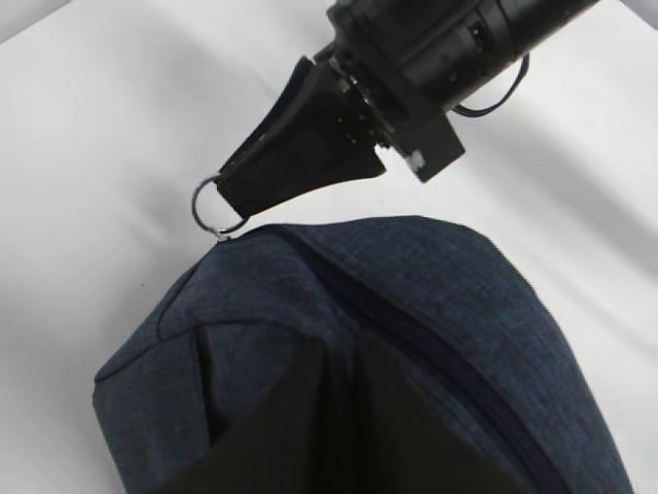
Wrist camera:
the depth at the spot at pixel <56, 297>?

approximately 30.8cm

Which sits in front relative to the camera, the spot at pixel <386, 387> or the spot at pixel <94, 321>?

the spot at pixel <386, 387>

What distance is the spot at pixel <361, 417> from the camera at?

approximately 8.6cm

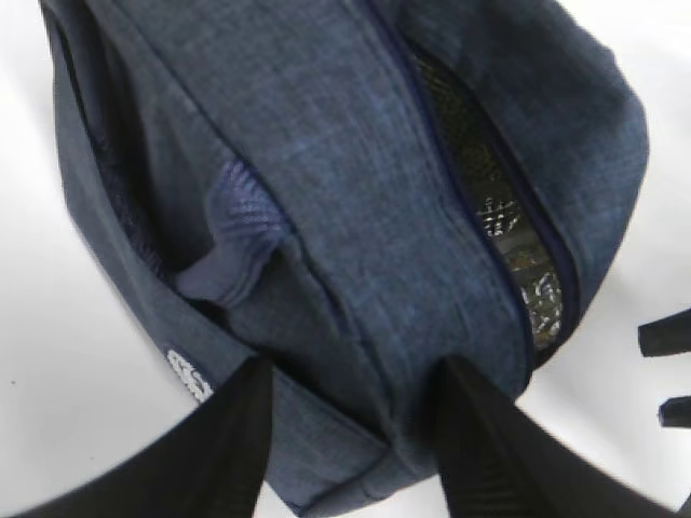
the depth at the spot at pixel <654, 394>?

approximately 30.2cm

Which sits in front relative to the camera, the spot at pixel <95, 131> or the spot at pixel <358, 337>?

the spot at pixel <358, 337>

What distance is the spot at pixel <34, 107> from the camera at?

approximately 32.6cm

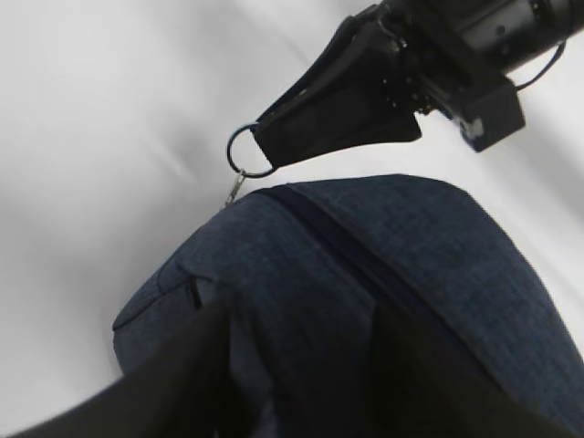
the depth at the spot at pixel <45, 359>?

approximately 26.6cm

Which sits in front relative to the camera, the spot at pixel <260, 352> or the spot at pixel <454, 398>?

the spot at pixel <454, 398>

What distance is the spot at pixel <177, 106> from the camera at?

approximately 33.1cm

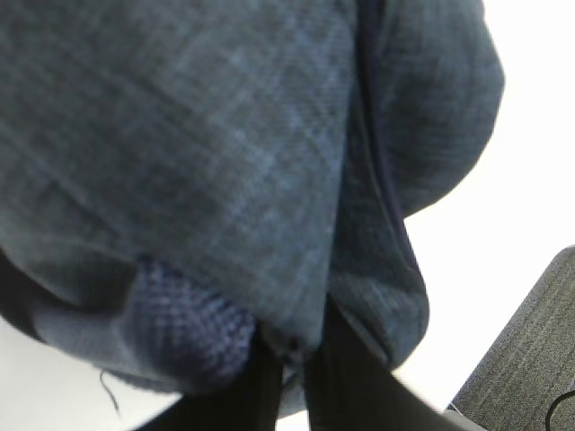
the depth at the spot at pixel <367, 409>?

approximately 6.8cm

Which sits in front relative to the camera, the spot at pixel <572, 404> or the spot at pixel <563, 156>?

the spot at pixel <563, 156>

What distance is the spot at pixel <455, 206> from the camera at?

approximately 29.3cm

